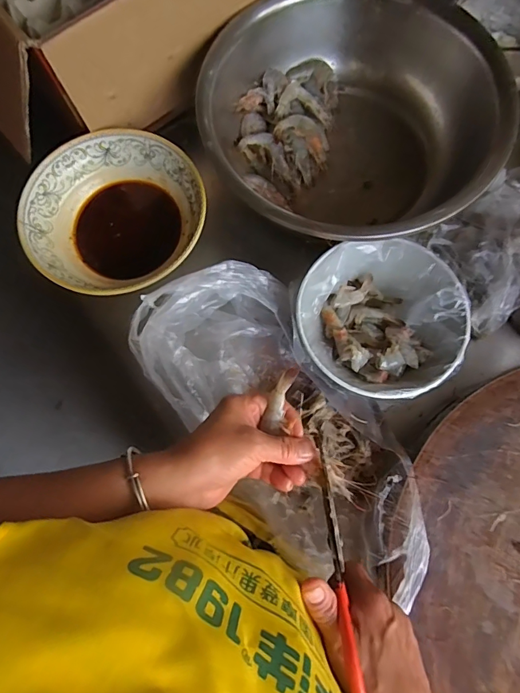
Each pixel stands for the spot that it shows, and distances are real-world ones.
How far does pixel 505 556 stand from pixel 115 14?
68.5 cm

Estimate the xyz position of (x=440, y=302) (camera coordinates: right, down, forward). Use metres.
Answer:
(0.205, -0.050, 0.483)

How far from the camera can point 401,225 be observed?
0.464m

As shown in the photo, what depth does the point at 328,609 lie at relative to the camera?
30.4 cm

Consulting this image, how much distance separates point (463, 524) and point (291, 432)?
209 millimetres

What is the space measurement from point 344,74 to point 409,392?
1.574ft

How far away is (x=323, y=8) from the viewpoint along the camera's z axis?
21.71 inches

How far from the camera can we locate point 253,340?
0.517 meters

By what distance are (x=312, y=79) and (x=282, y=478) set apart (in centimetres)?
58.4

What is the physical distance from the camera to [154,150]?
555 millimetres

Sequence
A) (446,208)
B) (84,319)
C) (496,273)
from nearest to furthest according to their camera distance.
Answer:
(446,208) < (496,273) < (84,319)

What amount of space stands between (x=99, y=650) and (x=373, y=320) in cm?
42.3

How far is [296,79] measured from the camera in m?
0.636

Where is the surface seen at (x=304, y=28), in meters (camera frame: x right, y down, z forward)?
(0.059, -0.423, 0.567)

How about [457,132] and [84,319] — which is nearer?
[457,132]

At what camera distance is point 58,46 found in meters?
0.455

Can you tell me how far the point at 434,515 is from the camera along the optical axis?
16.51 inches

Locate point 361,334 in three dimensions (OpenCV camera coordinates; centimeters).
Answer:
(11.9, -1.4, 50.1)

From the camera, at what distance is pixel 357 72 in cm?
61.7

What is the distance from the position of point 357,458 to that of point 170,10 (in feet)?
1.801

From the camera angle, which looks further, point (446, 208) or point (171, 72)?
point (171, 72)

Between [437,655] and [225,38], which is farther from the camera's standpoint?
[225,38]

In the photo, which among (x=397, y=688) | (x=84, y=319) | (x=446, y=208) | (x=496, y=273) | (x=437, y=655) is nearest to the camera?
(x=397, y=688)
